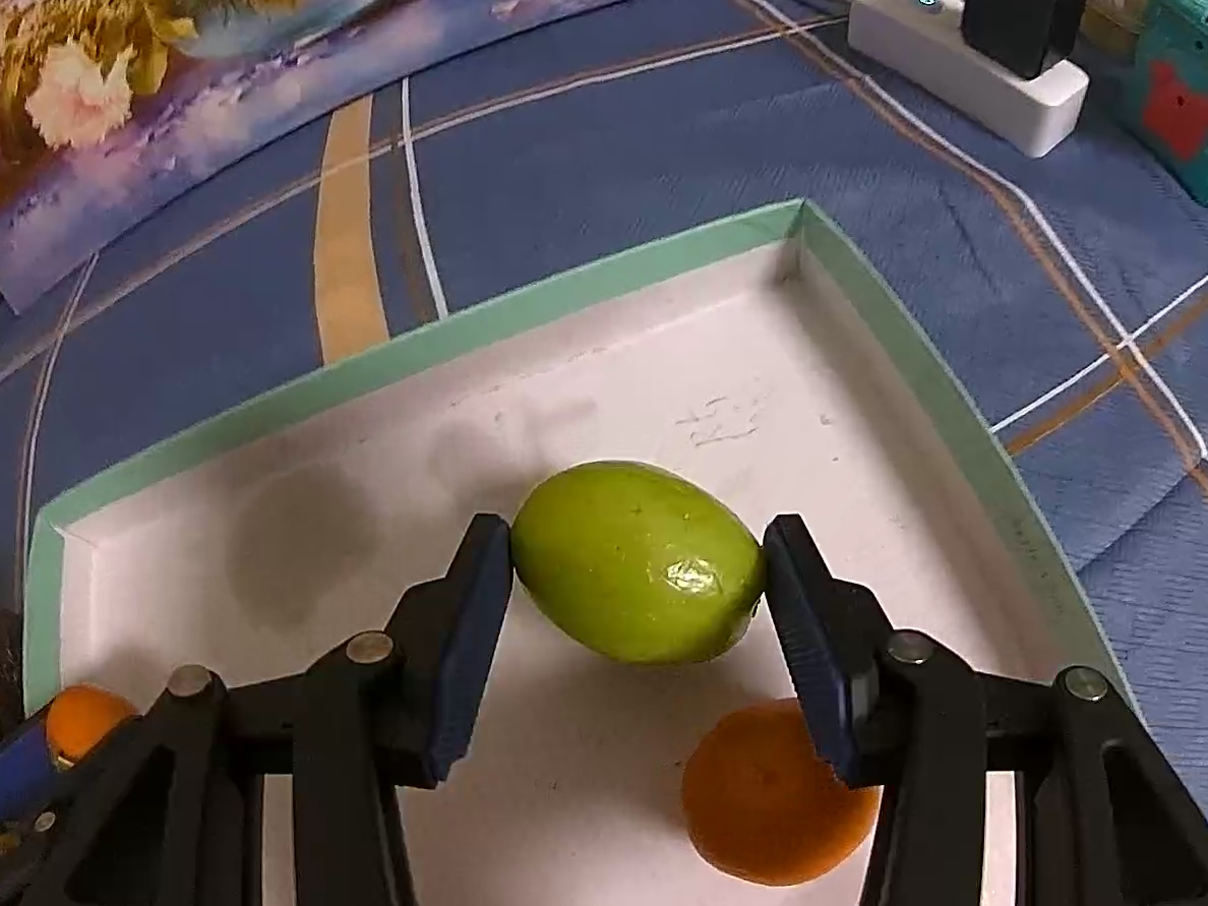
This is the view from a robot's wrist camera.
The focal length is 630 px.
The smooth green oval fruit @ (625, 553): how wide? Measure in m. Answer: 0.047 metres
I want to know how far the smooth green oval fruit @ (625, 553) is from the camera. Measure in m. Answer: 0.102 metres
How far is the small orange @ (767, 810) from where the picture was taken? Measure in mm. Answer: 86 millimetres
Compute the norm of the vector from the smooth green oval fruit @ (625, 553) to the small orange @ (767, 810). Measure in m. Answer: 0.054 metres
